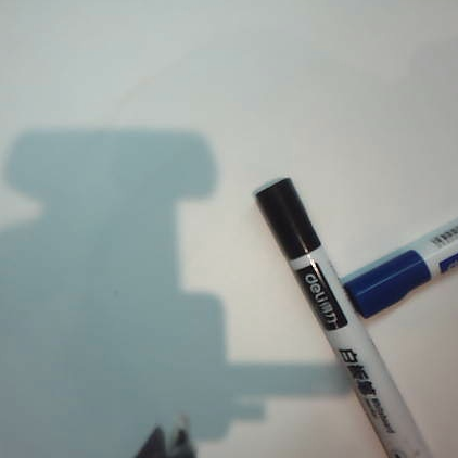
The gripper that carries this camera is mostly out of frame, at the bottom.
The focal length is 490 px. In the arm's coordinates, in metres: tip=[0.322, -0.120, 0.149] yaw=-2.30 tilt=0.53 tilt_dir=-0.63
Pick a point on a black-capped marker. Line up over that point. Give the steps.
Black-capped marker: at (280, 205)
Going straight down, the gripper lands at: (209, 344)
Gap right in the image ≈ 0.027 m
Gap up in the image ≈ 0.059 m
Image right, in the arm's axes = (cos(yaw), sin(yaw)) = (cos(-2.30), sin(-2.30)) = (-0.666, -0.746)
Image up, in the arm's axes = (-sin(yaw), cos(yaw)) = (0.746, -0.666)
Move = gap right · image right + gap up · image up = 0.027 · (-0.666, -0.746) + 0.059 · (0.746, -0.666) = (0.026, -0.059) m
New position = tip + move = (0.322, -0.120) + (0.026, -0.059) = (0.348, -0.179) m
Distance to move = √(0.026² + (-0.059)²) = 0.064 m
Already lined up (within 0.02 m)? 0.064 ≥ 0.02, so no
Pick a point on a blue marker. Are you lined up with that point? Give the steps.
Blue marker: at (382, 282)
Going straight down, the gripper lands at: (209, 344)
Gap right in the image ≈ 0.069 m
Gap up in the image ≈ 0.029 m
Image right, in the arm's axes = (cos(yaw), sin(yaw)) = (cos(-2.30), sin(-2.30)) = (-0.666, -0.746)
Image up, in the arm's axes = (-sin(yaw), cos(yaw)) = (0.746, -0.666)
Move = gap right · image right + gap up · image up = 0.069 · (-0.666, -0.746) + 0.029 · (0.746, -0.666) = (-0.024, -0.071) m
New position = tip + move = (0.322, -0.120) + (-0.024, -0.071) = (0.298, -0.191) m
Distance to move = √((-0.024)² + (-0.071)²) = 0.075 m
Lined up (within 0.02 m)? 0.075 ≥ 0.02, so no
